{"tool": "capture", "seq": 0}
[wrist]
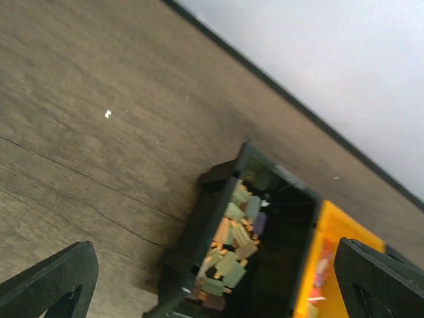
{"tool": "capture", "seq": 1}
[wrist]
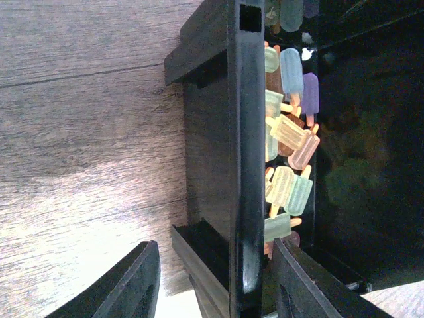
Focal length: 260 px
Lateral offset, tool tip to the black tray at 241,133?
Right 0.7 cm.

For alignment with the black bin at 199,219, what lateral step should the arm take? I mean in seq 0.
Left 1.6 cm.

